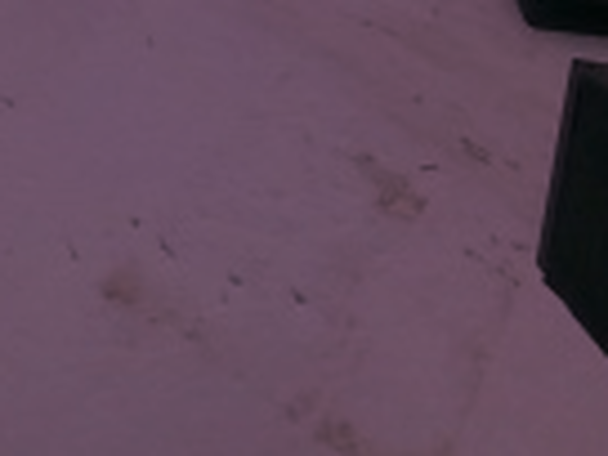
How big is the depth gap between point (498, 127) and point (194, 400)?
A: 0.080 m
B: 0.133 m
A

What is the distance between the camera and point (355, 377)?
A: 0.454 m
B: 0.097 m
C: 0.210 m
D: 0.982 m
C

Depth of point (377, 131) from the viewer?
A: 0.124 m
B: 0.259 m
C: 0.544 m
B

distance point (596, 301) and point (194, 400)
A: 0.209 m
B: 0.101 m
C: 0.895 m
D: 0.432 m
B

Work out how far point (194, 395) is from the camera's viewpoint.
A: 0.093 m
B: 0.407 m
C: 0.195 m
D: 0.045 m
C

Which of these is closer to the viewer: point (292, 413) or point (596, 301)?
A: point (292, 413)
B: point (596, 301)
B

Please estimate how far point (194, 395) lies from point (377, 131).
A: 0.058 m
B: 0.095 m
B

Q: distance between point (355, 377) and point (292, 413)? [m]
0.017 m

